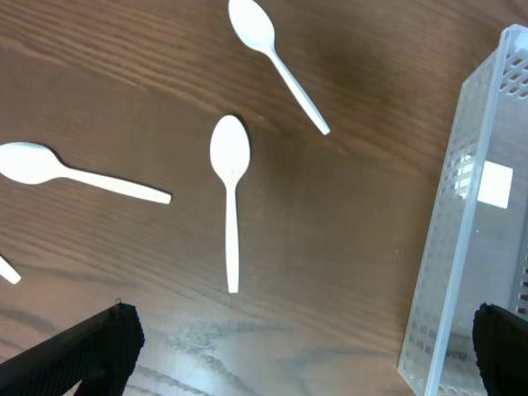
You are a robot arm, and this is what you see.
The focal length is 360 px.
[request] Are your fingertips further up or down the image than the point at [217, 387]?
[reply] up
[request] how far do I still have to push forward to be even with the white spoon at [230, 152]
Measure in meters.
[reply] 0.263
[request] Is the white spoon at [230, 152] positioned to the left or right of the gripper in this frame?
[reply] left
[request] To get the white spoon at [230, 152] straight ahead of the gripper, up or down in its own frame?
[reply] down
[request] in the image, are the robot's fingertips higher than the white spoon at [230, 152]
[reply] no
